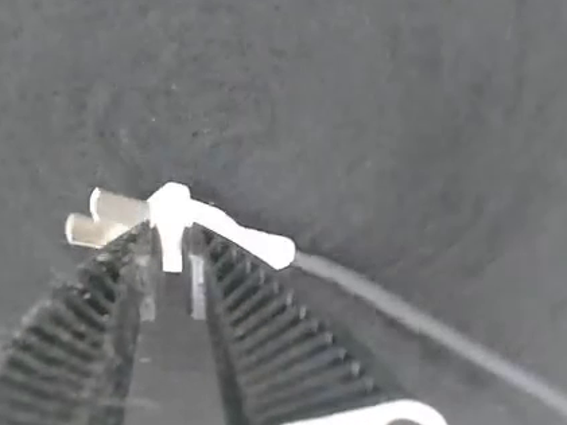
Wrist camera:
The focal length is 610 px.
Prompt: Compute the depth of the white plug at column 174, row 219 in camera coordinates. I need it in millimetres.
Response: 129 mm

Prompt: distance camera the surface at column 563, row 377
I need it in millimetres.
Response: 207 mm

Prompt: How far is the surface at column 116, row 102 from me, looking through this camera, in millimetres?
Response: 126 mm

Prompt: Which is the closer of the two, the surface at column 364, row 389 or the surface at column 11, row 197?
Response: The surface at column 364, row 389

